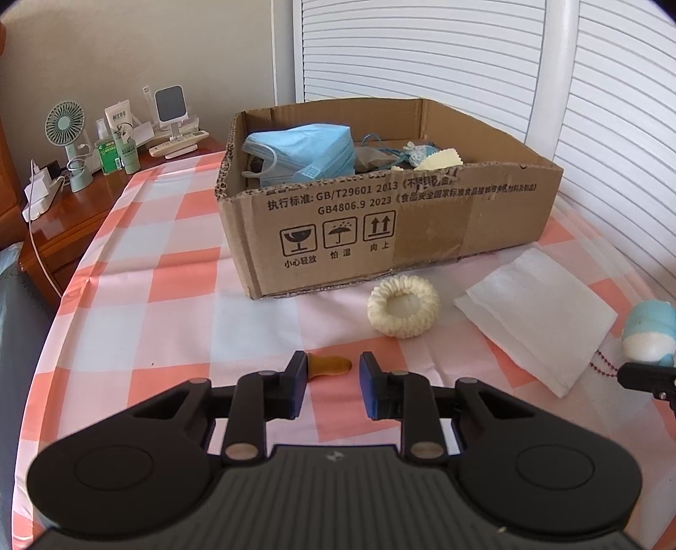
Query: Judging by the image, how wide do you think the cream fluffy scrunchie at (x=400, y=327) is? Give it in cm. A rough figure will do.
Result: around 4 cm
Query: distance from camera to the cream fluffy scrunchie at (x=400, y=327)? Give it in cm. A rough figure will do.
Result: around 18 cm
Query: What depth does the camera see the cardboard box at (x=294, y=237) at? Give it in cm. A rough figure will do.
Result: around 18 cm
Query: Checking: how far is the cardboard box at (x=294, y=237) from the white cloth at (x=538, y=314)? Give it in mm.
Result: around 169 mm
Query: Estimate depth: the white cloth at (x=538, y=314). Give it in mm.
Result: around 182 mm
